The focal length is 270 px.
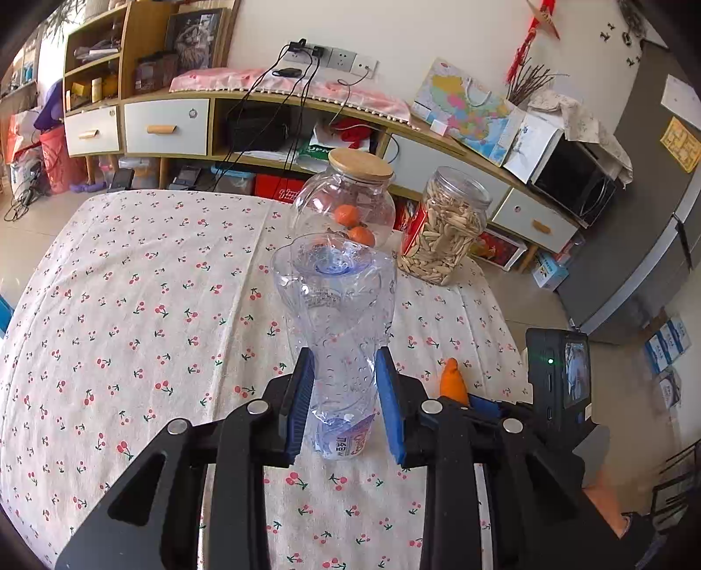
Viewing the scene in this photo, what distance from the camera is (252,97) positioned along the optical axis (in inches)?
23.86

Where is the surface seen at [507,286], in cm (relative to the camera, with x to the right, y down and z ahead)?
(71.4, -1.4, 103.9)

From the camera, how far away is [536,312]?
992 mm

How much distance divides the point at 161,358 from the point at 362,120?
80.3cm

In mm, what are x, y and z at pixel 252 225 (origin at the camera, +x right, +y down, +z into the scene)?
(-132, -92, 360)

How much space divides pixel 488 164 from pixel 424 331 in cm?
82.4

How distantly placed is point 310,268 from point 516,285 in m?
1.243

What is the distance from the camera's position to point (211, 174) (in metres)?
0.805

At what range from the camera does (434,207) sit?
1.025 feet

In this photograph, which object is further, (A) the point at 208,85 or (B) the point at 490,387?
(A) the point at 208,85

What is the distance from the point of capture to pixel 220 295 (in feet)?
0.902

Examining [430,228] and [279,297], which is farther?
[430,228]

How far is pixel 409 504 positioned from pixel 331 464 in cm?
8.5

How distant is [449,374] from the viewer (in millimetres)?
275

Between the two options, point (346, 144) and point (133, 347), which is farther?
point (346, 144)

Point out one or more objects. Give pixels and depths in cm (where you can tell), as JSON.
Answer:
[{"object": "white wall", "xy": [394, 31]}, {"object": "map", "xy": [464, 107], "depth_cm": 77.4}, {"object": "long wooden shelf", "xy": [272, 99], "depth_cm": 61.6}, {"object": "floor", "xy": [530, 302], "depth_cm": 102.6}]

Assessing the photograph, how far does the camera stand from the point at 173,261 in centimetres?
28.5

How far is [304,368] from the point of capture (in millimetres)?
105
